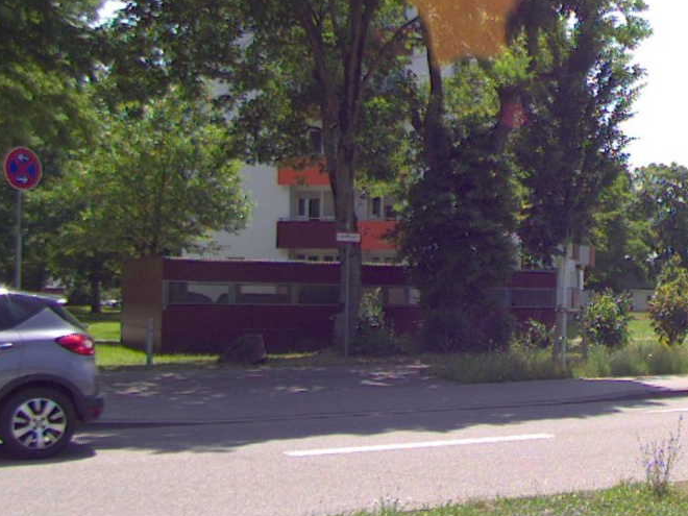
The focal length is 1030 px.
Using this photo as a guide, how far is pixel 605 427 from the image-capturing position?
10558 mm

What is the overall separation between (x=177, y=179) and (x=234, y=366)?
47.6 ft

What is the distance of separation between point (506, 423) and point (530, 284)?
1886 centimetres

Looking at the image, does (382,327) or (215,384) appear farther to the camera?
(382,327)

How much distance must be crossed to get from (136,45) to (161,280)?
19.2 ft

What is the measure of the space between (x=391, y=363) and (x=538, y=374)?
10.2ft

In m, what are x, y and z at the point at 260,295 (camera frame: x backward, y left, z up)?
(-26.02, 1.99, -0.90)

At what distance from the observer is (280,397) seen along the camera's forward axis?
47.1ft

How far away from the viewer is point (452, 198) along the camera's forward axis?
2384 cm

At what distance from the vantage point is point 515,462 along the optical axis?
27.6ft

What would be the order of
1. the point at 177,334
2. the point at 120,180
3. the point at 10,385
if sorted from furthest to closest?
the point at 120,180 → the point at 177,334 → the point at 10,385

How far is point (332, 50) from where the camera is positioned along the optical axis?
22.4m

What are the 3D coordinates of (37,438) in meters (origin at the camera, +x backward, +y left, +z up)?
(-10.74, 2.96, -1.71)

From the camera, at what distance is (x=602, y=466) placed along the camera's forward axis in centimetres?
808

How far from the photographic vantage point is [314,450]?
9267 millimetres

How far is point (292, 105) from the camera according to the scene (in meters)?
23.7

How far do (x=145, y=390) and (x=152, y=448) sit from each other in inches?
29.0

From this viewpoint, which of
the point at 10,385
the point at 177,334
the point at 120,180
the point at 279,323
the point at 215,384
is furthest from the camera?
the point at 120,180

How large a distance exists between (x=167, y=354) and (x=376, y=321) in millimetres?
13264

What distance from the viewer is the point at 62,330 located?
1012 cm

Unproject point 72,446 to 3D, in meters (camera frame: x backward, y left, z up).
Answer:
(-9.93, 2.43, -1.67)

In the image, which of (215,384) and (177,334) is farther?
(215,384)
